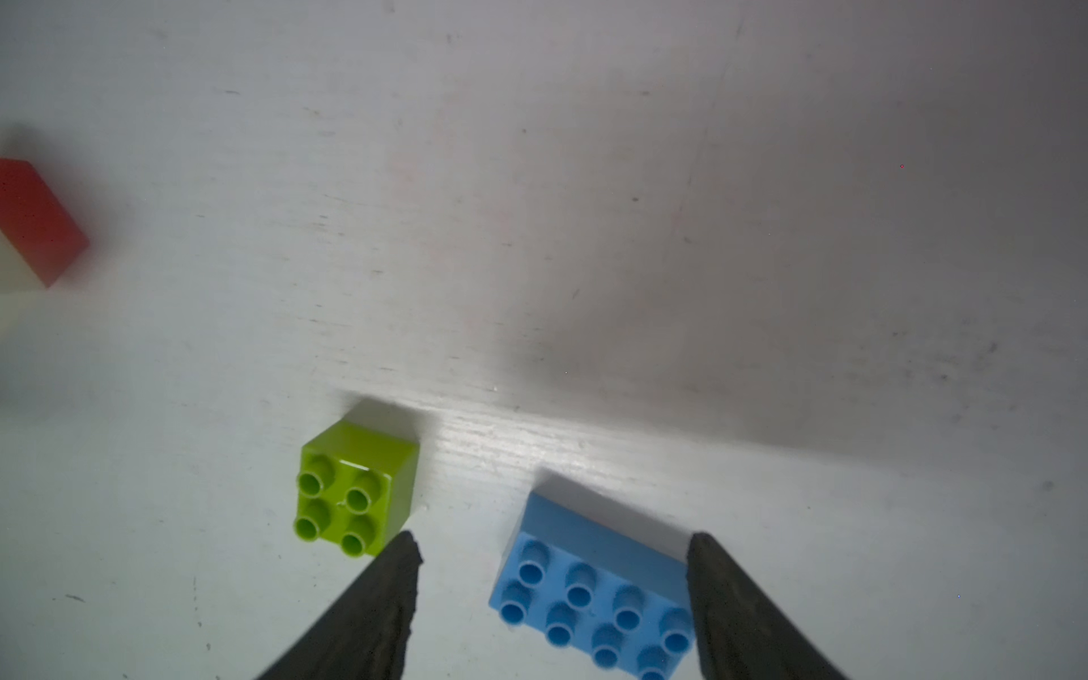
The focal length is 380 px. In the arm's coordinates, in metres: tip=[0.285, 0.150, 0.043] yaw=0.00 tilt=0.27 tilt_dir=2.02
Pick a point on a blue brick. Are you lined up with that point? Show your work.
Blue brick: at (587, 586)
Where the gripper would land: (559, 465)
Error right in the image ≈ 0.011 m
Error up in the image ≈ -0.025 m
Image right, in the arm's axes = (cos(yaw), sin(yaw)) = (cos(0.00), sin(0.00)) = (1.000, 0.000)
Image up, in the arm's axes = (-sin(yaw), cos(yaw)) = (0.000, 1.000)
Move = error right × image right + error up × image up = 0.011 × (1.000, 0.000) + (-0.025) × (0.000, 1.000) = (0.011, -0.025) m
Target = tip + move = (0.285, 0.150) + (0.011, -0.025) = (0.296, 0.125) m
Distance to move = √(0.011² + (-0.025)²) = 0.027 m
Lined up (within 0.02 m)? 0.027 ≥ 0.02, so no
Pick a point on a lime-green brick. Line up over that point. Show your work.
Lime-green brick: at (357, 475)
Where the gripper would land: (559, 465)
Error right in the image ≈ -0.063 m
Error up in the image ≈ 0.003 m
Image right, in the arm's axes = (cos(yaw), sin(yaw)) = (cos(0.00), sin(0.00)) = (1.000, 0.000)
Image up, in the arm's axes = (-sin(yaw), cos(yaw)) = (0.000, 1.000)
Move = error right × image right + error up × image up = -0.063 × (1.000, 0.000) + 0.003 × (0.000, 1.000) = (-0.063, 0.003) m
Target = tip + move = (0.285, 0.150) + (-0.063, 0.003) = (0.222, 0.153) m
Distance to move = √((-0.063)² + 0.003²) = 0.063 m
Lined up before moving (within 0.02 m)? 0.063 ≥ 0.02, so no
